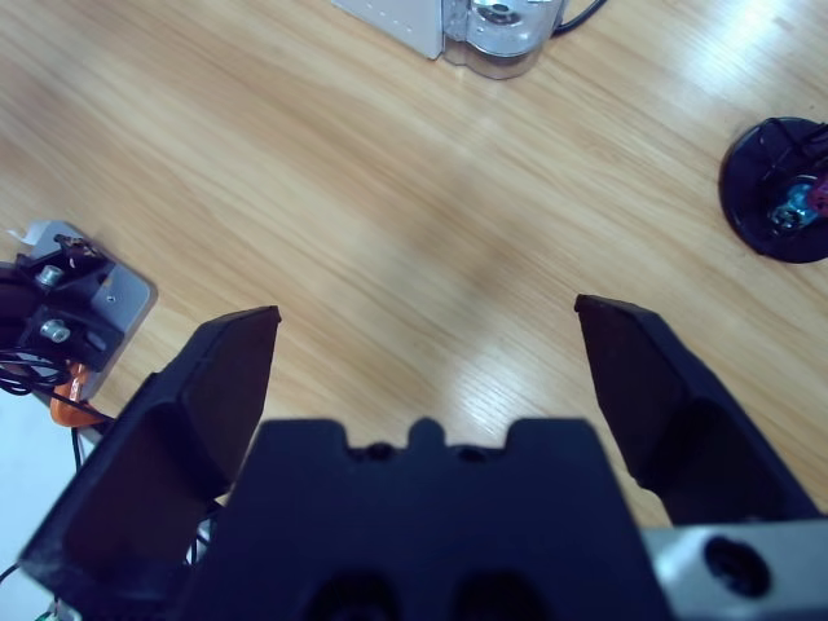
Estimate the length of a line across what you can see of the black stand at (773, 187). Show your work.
Physical size ≈ 10.5 cm
Endpoints: (773, 118), (773, 258)
Size in the image = 258 - 118 = 140 px
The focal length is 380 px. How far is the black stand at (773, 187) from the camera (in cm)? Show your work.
Distance = focal length * physical size / size in the image = 380 * 10.5 / 140 = 28.5 cm
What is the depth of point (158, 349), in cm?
30.3
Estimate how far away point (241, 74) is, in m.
0.308
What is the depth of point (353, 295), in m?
0.298
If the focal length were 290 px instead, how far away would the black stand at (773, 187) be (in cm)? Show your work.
Distance = focal length * physical size / size in the image = 290 * 10.5 / 140 = 21.8 cm
